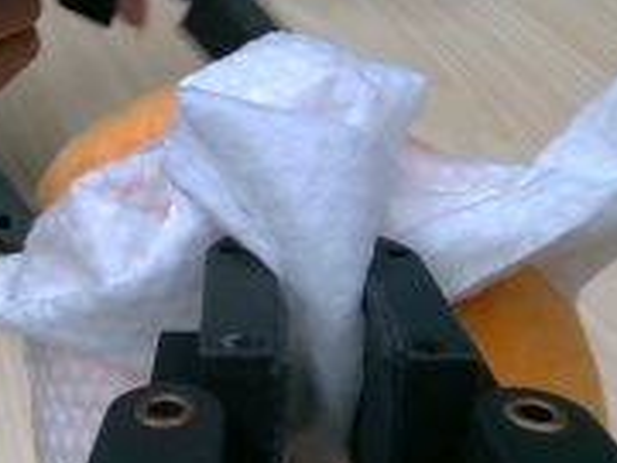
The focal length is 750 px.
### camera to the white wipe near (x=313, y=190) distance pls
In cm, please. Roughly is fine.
about 9 cm

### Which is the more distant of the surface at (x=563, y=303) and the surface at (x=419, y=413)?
the surface at (x=563, y=303)

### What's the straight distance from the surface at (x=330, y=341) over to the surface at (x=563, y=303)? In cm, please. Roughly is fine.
about 5 cm

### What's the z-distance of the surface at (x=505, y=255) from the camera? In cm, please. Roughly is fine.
about 10 cm

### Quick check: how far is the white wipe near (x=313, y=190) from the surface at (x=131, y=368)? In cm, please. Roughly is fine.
about 3 cm

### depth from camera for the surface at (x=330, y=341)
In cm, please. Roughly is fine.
about 9 cm

